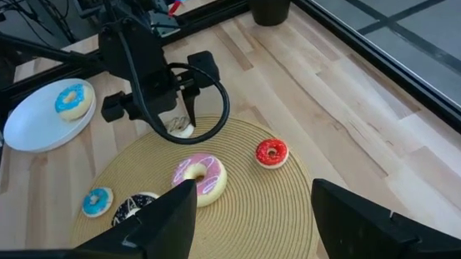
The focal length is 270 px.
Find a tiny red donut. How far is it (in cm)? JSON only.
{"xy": [272, 153], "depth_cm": 41.0}
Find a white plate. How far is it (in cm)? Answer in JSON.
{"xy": [38, 131], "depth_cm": 54.4}
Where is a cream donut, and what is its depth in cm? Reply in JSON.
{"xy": [201, 165], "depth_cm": 40.5}
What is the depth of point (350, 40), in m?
0.530
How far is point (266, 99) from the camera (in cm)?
49.6
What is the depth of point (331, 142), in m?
0.419
